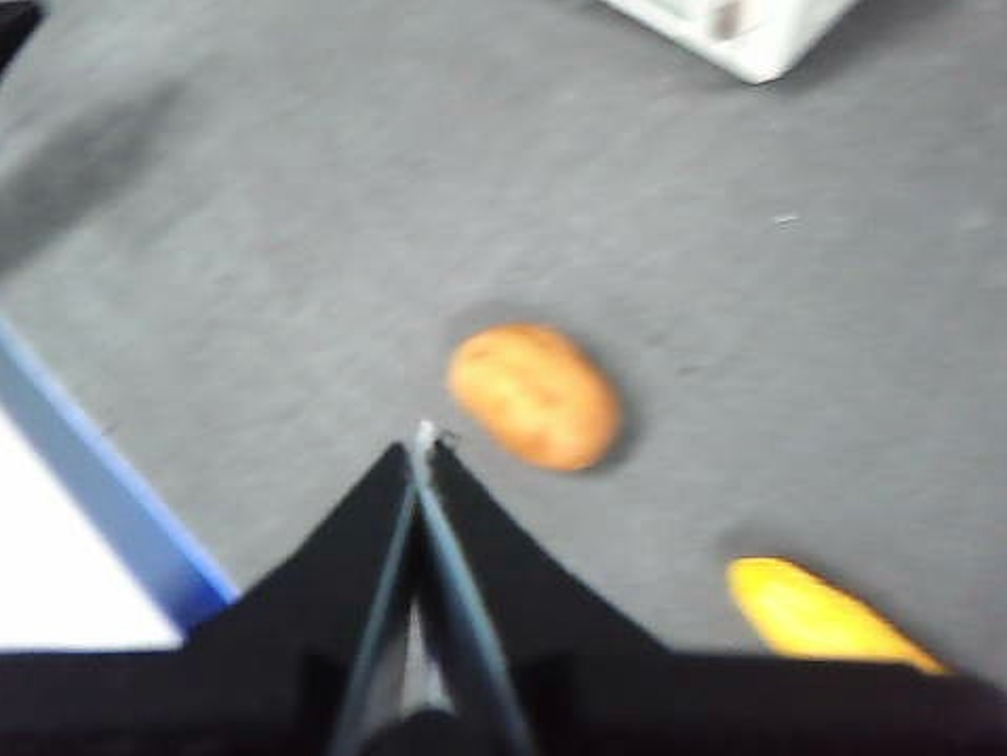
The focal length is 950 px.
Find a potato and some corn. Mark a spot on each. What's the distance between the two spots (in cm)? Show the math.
Potato: pixel (531, 396), depth ~ 47.0 cm
Corn: pixel (824, 618), depth ~ 42.5 cm
Difference in the image plane ~ 15.5 cm
Depth difference = 47.0 - 42.5 = 4.5 cm
Straight-line distance = sqrt(difference in the image plane**2 + depth difference**2) = sqrt(15.5**2 + 4.5**2) = 16.1 cm
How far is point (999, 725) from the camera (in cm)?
5.4
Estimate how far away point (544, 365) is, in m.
0.476
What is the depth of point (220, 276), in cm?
58.7
